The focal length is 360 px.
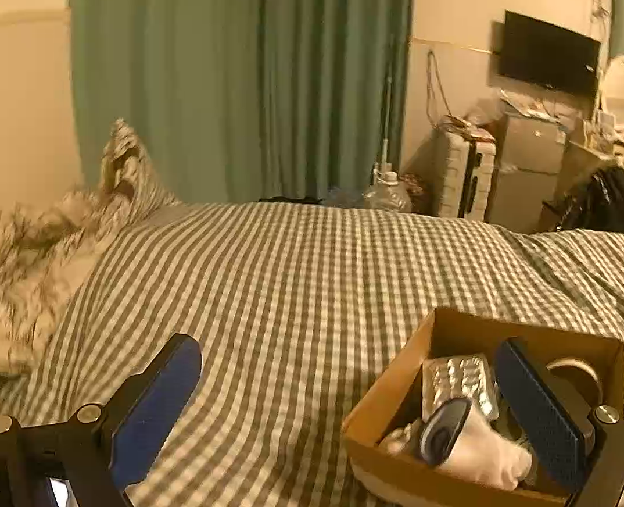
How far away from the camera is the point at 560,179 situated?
1.732m

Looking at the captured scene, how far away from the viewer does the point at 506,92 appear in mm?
1847

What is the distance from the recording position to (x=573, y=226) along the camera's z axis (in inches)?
46.45

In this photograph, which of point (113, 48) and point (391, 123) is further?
point (391, 123)

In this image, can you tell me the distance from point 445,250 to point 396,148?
5.781ft

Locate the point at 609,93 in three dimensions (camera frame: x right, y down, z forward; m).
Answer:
(1.973, -1.066, 1.593)

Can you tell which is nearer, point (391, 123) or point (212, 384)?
point (212, 384)

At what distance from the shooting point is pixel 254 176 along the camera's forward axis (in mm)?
2256

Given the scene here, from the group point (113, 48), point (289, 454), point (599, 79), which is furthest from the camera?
point (599, 79)

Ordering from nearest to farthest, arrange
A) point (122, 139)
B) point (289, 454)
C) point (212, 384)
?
1. point (289, 454)
2. point (212, 384)
3. point (122, 139)

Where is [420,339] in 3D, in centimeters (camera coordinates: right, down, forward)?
(11.0, 9.0, 34.9)

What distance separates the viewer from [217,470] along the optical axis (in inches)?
10.60

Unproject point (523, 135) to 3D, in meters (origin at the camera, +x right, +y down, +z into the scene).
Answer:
(1.152, -0.642, 1.634)

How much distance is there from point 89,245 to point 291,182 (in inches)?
80.44

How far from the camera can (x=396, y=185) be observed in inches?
68.62

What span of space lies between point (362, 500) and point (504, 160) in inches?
74.84

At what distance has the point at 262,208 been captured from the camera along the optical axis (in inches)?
31.00

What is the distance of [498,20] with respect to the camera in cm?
164.5

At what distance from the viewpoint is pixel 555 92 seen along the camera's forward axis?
175.0cm

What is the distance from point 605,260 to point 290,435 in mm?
690

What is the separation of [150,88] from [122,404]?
3.986ft

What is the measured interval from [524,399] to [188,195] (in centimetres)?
148.6

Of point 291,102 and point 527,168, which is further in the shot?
point 291,102
